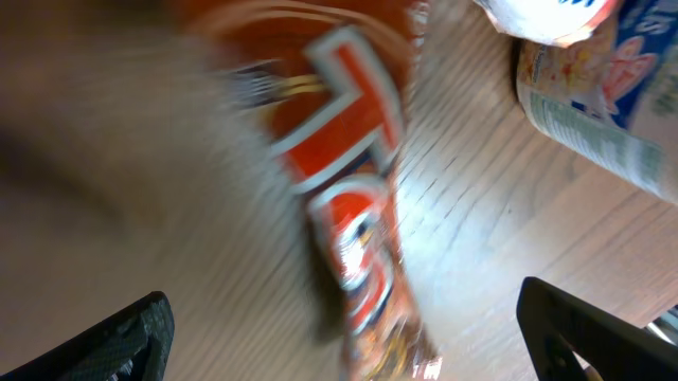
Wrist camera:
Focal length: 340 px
Judging from the image, how far is point 631,192 from point 413,214? I need it in metres. Reply in plain English. -> Straight-line distance, point 631,192 to point 413,214: 0.135 m.
Is it more than 0.3 m from the camera to point 189,359? (yes/no) -> no
Please determine how far apart point 455,160 and point 218,219 are. I need it in metres. Reply in plain English. -> The segment joining point 455,160 and point 218,219 has a length of 0.089 m.
Which one is deeper in the image, point 448,332 or point 279,163? Reply in plain English. -> Ranking point 279,163 and point 448,332 by depth, the farther comes out as point 448,332.
Can you see whether point 218,219 or point 413,214 is farther from the camera? Reply in plain English. -> Between point 218,219 and point 413,214, the object deeper in the scene is point 413,214.
Is the distance from the camera to point 631,192 smaller than the distance from the camera to point 455,160? (yes/no) -> no
Measure point 189,359 to point 279,163, straight line. I need it in metres. Reply in plain English. -> The distance separating point 189,359 and point 279,163 is roughly 0.100 m.
